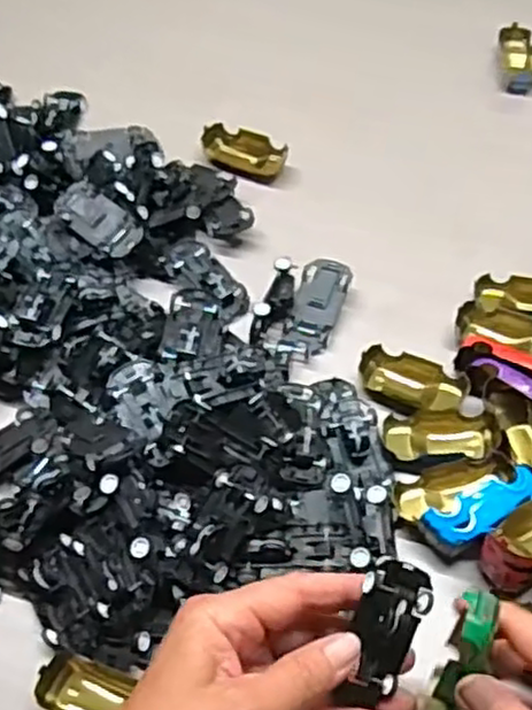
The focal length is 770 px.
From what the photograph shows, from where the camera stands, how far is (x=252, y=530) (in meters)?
0.364

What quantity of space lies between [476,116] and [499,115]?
1.8cm

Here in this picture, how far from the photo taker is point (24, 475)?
418 millimetres

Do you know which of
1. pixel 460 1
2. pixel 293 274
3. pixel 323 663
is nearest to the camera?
pixel 323 663

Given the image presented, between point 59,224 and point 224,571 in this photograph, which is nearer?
point 224,571

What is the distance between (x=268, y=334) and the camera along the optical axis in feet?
1.595

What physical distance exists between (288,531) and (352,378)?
0.391ft

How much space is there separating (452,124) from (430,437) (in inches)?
11.46

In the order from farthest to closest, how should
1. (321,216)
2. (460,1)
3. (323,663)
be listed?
(460,1) → (321,216) → (323,663)

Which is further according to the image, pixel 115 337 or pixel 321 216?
pixel 321 216

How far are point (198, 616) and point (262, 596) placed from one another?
2.9 centimetres

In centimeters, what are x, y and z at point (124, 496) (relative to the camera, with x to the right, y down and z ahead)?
(-7.0, 7.1, 37.7)

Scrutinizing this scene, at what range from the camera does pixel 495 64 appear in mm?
654

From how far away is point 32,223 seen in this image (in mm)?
507

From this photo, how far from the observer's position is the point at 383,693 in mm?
315

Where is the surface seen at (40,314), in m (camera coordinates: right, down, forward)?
(-0.128, -0.021, 0.453)

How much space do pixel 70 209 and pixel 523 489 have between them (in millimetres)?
330

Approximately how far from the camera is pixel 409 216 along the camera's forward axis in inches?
21.98

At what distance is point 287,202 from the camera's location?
1.837 feet

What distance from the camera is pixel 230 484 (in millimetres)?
374

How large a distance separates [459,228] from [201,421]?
0.843 ft

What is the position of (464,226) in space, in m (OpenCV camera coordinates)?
(0.140, -0.088, 0.550)

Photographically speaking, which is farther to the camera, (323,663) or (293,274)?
(293,274)
